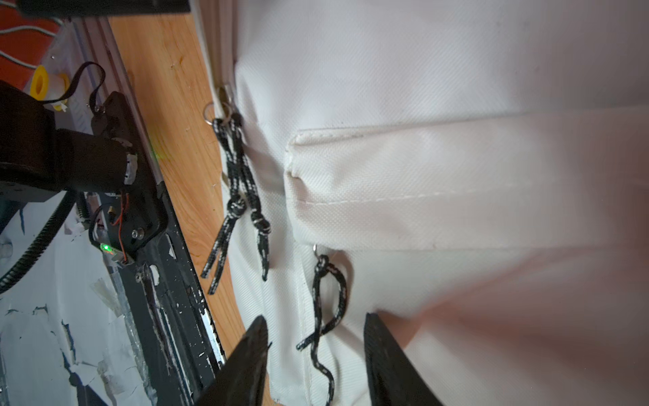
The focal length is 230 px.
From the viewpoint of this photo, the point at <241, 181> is 112 mm away.
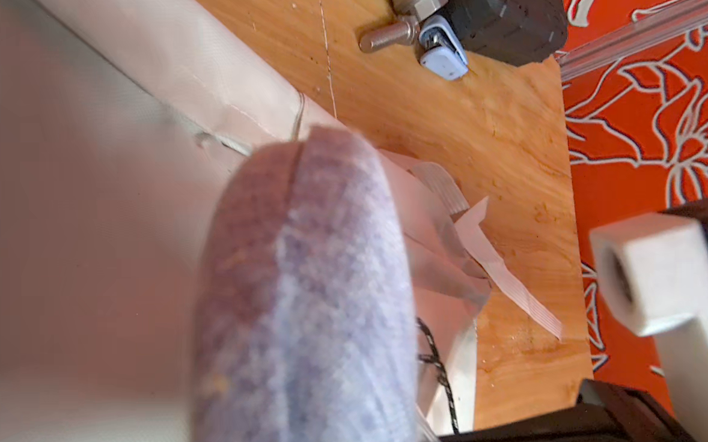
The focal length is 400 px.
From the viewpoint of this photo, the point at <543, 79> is 672 mm away.
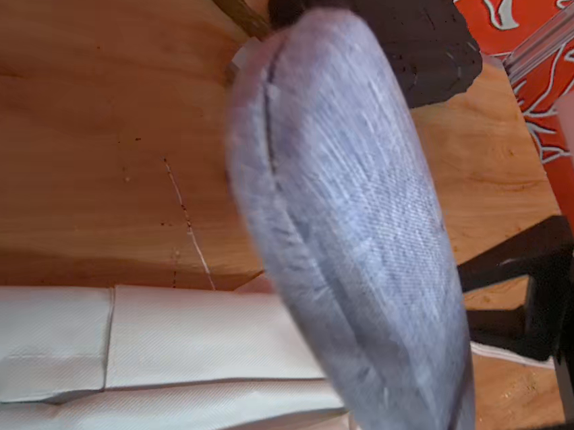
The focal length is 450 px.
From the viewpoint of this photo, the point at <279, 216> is 90 mm away.
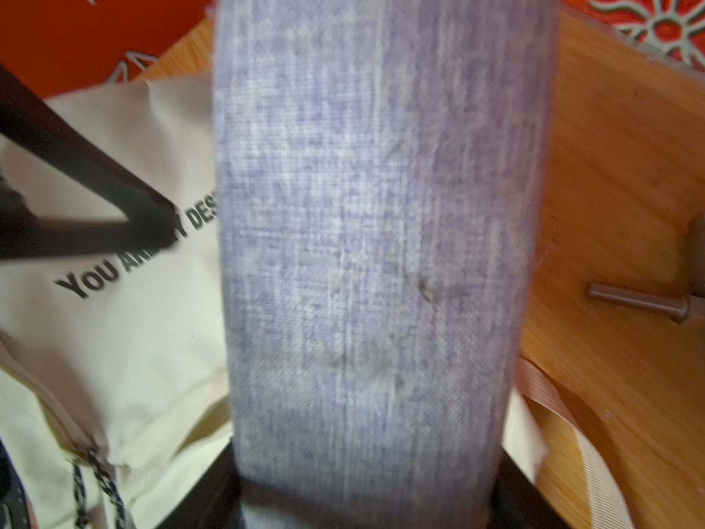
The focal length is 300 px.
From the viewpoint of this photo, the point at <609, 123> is 259 mm away.
